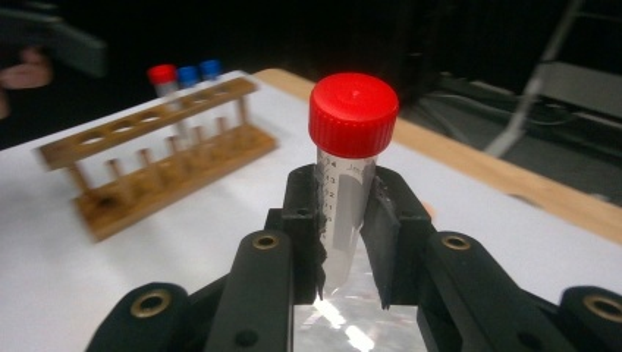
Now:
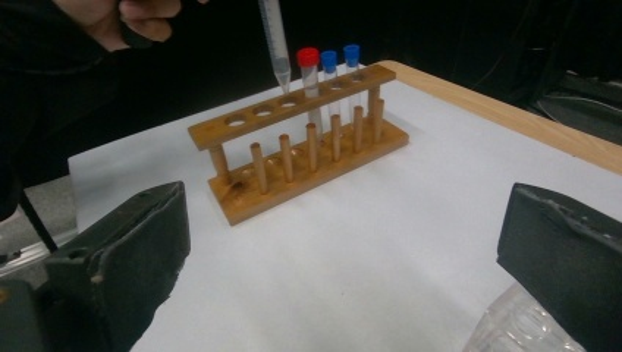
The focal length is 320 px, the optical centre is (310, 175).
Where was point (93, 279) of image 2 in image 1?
on the gripper
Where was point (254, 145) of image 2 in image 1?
[110, 162]
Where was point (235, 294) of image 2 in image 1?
[96, 308]
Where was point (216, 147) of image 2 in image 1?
[71, 165]
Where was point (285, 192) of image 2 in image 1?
[154, 204]
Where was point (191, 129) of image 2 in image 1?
[39, 150]
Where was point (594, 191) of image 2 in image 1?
[420, 176]
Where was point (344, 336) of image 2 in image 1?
hidden
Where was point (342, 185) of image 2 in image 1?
[214, 191]
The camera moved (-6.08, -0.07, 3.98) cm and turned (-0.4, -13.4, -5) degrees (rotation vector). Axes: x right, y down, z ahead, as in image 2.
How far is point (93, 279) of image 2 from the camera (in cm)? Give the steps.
Match in image 1: it moves with the camera, so can't triangulate
Depth ≈ 5.4 cm
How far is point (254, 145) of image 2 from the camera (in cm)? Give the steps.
Match in image 1: (110, 162)
Lens distortion: small
With the camera's turn undone = (110, 162) rotated by (0.4, 13.4, 5) degrees = (204, 149)
Disparity in x = 204 - 254 = -50 px
Pixels from centre = 204 - 310 = -106 px
Depth = (focal length · move right - pixels from centre · move ahead) / disparity = (320 · (-6.08) - (-106) · 3.98) / (-50) = (-1945.6 - (-421.88)) / (-50) = -1523.72 / (-50) = 30.5 cm
